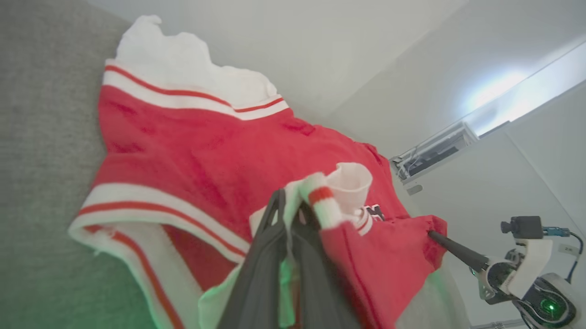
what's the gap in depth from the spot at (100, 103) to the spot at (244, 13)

21.3 cm

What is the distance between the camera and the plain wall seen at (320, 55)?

47.8 cm

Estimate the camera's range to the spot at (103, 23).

18.5 cm

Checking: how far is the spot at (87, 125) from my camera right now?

12.3 cm

